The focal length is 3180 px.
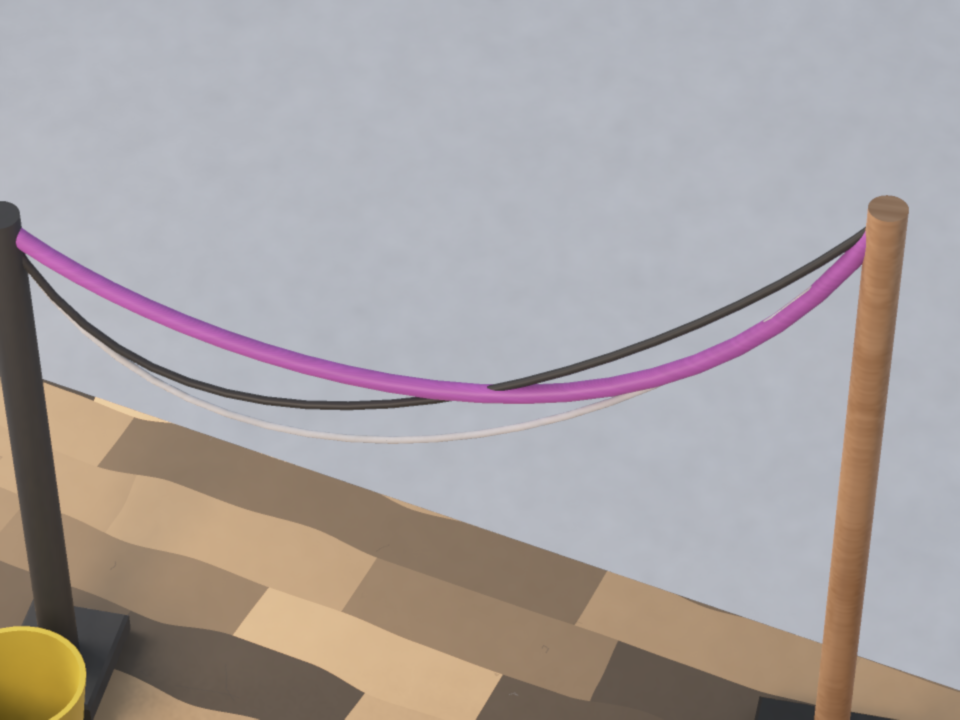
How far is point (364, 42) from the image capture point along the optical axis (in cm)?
339.8

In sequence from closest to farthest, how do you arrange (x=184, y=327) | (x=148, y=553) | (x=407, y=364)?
(x=184, y=327)
(x=148, y=553)
(x=407, y=364)

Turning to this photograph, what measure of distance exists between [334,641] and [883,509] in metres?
1.206

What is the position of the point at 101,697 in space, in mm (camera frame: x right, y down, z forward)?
(-207, 185, 1738)

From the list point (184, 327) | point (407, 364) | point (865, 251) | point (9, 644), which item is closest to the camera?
point (865, 251)

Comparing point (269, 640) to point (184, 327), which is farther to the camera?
point (269, 640)

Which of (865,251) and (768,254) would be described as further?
(768,254)

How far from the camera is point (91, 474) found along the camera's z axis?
1867 millimetres

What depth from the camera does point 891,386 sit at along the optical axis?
3.008 meters

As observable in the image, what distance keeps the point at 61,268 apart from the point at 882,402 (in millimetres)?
400

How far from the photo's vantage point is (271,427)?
1.585 metres

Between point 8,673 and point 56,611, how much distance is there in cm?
4.7

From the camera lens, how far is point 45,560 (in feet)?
5.518

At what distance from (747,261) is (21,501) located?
5.168 ft

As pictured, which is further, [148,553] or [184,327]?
[148,553]

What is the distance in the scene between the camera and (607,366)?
303.0cm

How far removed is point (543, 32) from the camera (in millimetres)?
3409

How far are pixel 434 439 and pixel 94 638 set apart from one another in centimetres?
29.2

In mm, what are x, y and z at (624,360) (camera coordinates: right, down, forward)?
(138, 0, 3036)

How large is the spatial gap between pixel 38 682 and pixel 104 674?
0.060 m

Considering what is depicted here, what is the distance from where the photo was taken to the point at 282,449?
295.1 cm

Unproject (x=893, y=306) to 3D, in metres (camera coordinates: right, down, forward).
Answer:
(0.187, -0.024, 1.434)

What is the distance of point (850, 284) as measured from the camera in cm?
311.3
